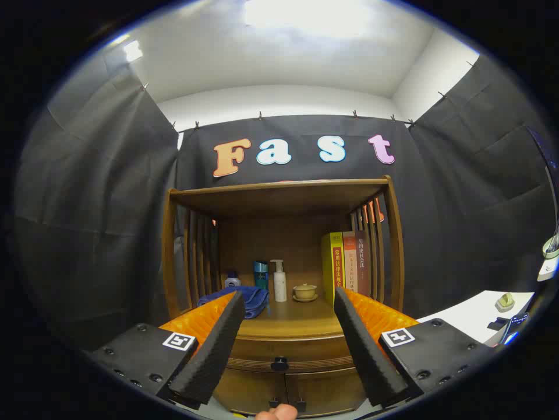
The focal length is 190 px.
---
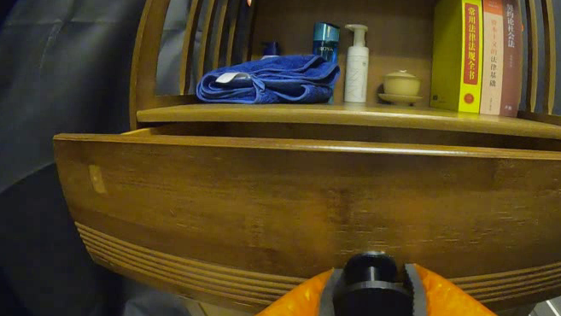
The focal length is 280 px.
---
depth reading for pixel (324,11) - 0.569 m
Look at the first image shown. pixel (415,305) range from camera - 0.917 m
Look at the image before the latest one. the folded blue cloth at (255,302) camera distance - 0.497 m
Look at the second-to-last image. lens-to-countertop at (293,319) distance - 0.450 m
